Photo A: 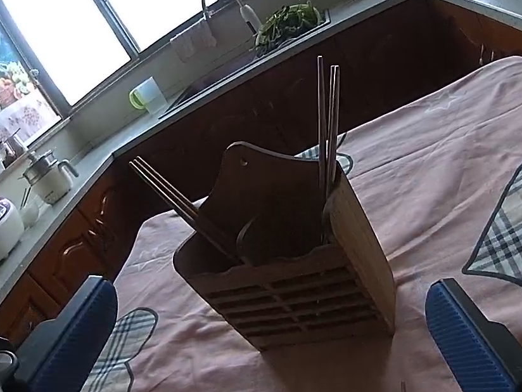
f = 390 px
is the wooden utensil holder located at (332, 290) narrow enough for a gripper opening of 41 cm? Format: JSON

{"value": true}

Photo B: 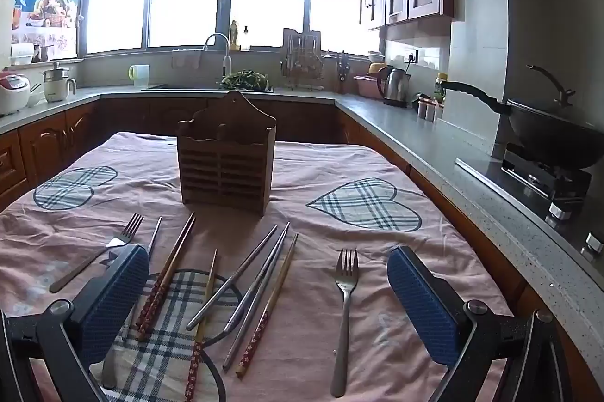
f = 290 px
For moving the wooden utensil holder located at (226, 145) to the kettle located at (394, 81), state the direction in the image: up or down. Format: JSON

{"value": "up"}

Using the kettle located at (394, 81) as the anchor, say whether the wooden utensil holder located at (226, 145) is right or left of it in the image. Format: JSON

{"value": "left"}

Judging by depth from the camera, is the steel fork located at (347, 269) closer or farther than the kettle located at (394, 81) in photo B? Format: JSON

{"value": "closer"}

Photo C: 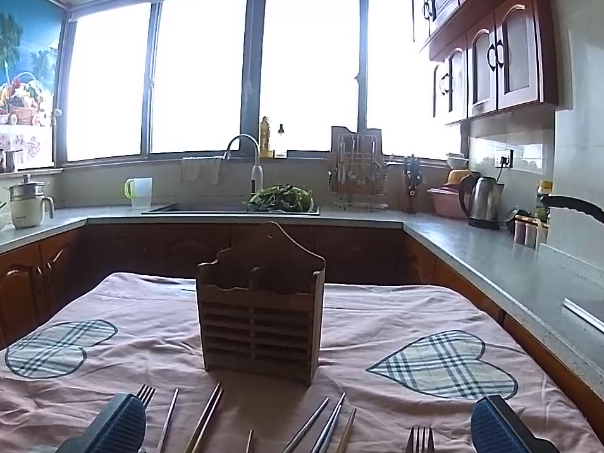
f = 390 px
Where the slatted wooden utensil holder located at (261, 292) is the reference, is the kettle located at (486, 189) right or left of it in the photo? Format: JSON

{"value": "right"}

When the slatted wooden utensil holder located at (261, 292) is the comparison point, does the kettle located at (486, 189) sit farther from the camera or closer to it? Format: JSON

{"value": "farther"}

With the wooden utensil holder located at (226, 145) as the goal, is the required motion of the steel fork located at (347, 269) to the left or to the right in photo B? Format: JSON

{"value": "left"}

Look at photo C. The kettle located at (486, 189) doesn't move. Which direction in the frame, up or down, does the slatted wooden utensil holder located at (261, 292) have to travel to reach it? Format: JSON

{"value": "up"}

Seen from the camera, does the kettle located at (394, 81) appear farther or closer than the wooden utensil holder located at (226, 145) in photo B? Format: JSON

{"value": "farther"}

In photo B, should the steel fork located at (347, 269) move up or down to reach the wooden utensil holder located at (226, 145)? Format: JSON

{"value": "up"}

